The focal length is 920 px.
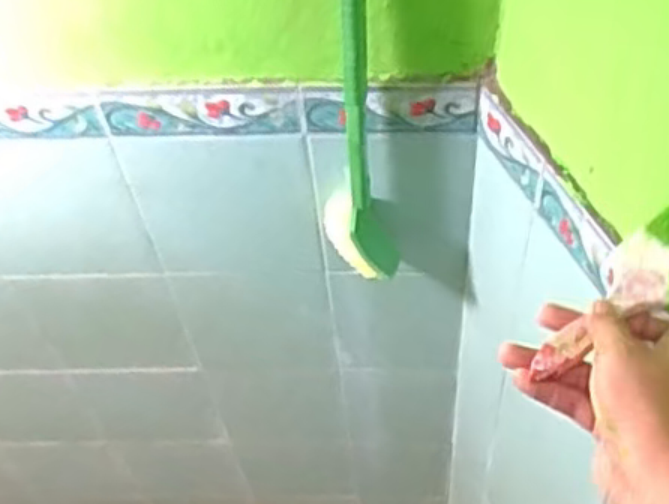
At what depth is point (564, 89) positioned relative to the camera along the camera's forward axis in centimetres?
78.4

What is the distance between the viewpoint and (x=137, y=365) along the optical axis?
4.648ft

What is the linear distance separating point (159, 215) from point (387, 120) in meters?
0.320

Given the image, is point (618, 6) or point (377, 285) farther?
point (377, 285)

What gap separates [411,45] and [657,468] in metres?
0.519

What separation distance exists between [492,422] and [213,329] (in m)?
0.428

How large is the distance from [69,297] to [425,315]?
1.627 ft

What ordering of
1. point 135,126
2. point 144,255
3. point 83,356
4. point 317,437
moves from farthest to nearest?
1. point 317,437
2. point 83,356
3. point 144,255
4. point 135,126

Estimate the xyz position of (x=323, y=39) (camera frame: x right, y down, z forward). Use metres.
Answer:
(-0.010, -0.196, 0.849)

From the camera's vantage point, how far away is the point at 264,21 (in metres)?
0.848

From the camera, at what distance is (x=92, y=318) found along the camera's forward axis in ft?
4.430

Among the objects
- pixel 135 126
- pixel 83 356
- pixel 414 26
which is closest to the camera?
pixel 414 26

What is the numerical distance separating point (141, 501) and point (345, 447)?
19.16 inches

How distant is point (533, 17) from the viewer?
79.5 cm

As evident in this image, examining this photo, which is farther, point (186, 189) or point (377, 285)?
point (377, 285)

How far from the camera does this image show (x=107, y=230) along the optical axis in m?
1.130

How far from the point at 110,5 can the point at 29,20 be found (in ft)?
0.268

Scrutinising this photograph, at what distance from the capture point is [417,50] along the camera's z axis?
2.845ft

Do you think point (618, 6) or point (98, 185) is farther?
point (98, 185)

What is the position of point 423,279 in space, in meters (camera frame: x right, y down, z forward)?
(0.115, 0.036, 1.189)

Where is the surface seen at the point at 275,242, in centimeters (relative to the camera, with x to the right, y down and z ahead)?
(-7.3, -1.2, 114.3)

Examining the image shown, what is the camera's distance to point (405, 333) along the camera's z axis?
1293mm

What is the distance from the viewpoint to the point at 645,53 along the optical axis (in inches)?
25.69
